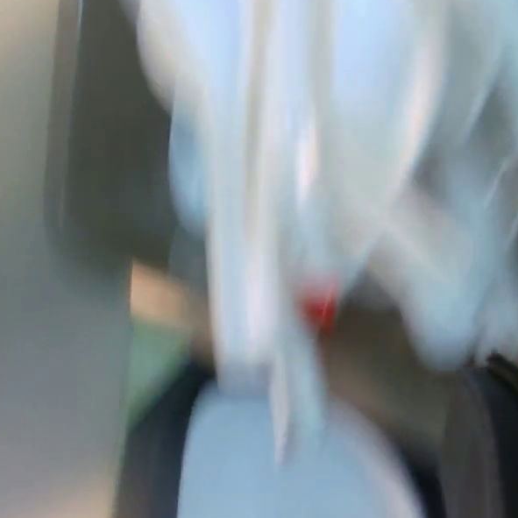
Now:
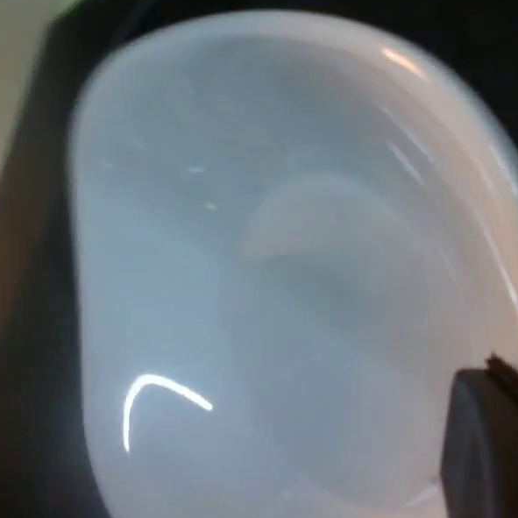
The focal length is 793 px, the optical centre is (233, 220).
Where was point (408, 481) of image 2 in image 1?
out of view
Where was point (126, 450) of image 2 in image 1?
out of view
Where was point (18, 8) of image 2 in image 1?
[106, 377]
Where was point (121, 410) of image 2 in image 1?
out of view
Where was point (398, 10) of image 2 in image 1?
hidden
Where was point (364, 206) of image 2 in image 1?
[302, 496]
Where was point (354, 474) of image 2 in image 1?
out of view
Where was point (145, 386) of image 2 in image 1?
out of view
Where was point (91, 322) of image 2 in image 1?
out of view
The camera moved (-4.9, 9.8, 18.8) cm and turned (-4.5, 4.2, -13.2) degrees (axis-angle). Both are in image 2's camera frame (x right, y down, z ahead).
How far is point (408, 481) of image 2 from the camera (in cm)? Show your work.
In image 1: out of view, so can't triangulate
Depth by eye ≈ 16.3 cm
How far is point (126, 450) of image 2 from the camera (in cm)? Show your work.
In image 1: out of view, so can't triangulate
Depth by eye ≈ 18.8 cm
